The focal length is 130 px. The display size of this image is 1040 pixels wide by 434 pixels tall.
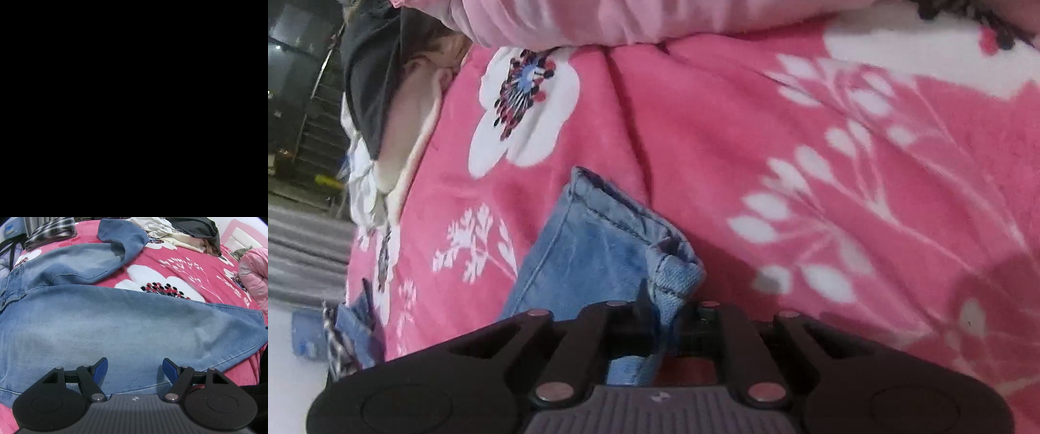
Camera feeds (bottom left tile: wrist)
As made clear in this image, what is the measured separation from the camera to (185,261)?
1.203ft

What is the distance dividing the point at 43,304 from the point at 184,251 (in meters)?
0.542

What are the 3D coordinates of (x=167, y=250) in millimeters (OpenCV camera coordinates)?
(121, -305, 390)

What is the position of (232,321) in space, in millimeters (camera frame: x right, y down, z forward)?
(206, -21, 206)

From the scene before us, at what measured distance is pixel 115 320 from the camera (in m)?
0.175

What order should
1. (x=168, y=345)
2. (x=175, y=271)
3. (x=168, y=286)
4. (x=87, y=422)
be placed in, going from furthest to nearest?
1. (x=175, y=271)
2. (x=168, y=286)
3. (x=168, y=345)
4. (x=87, y=422)

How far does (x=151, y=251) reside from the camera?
358mm

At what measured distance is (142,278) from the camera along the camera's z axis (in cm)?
26.0

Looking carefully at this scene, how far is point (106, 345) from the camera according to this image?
0.507 ft

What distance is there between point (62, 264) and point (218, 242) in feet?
2.802

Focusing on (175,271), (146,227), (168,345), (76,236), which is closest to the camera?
(168,345)

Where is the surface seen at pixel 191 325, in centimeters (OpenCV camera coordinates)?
(9.3, -0.9, 19.3)

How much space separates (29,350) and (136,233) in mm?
422

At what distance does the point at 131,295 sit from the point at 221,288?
0.331 m

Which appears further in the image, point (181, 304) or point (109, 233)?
point (109, 233)

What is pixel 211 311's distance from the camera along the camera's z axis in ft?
0.678

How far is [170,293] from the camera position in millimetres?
251

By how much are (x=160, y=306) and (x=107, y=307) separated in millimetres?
81

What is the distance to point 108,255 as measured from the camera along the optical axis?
0.920ft

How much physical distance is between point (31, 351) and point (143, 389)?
158 millimetres

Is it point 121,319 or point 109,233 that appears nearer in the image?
point 121,319

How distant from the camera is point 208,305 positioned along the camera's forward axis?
8.49 inches

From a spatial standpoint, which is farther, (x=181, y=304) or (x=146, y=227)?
(x=146, y=227)
